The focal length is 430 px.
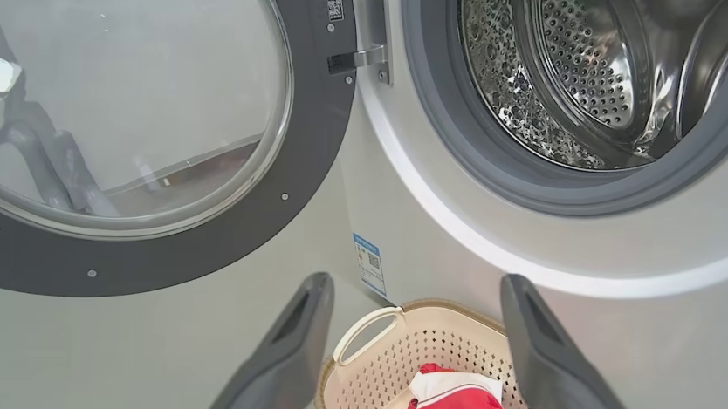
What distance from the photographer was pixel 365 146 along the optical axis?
0.543 m

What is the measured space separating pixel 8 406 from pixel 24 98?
552 mm

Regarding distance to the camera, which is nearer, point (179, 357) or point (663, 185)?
point (663, 185)

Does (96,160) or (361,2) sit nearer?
(96,160)

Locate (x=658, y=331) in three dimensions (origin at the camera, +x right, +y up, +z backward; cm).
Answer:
(24.5, -10.5, -32.9)

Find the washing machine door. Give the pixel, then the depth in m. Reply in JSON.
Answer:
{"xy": [62, 91], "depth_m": 0.307}

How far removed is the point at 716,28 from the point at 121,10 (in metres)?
0.616

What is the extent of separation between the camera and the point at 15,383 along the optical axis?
25.45 inches

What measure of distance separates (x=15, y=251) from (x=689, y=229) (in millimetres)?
532

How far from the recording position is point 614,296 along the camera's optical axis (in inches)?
13.75

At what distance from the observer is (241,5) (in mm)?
340

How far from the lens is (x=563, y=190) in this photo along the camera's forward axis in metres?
0.371

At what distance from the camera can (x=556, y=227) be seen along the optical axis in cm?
39.2

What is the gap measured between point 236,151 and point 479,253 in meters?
0.266

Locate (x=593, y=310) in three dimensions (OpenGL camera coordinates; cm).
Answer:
(20.9, -9.6, -37.1)

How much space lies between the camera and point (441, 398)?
0.441 m

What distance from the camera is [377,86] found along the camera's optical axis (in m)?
0.500

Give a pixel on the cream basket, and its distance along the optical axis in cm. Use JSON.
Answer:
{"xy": [358, 370], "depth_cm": 47.4}

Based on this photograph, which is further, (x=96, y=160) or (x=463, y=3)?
(x=463, y=3)

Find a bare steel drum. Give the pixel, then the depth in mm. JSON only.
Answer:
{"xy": [585, 57], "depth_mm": 637}
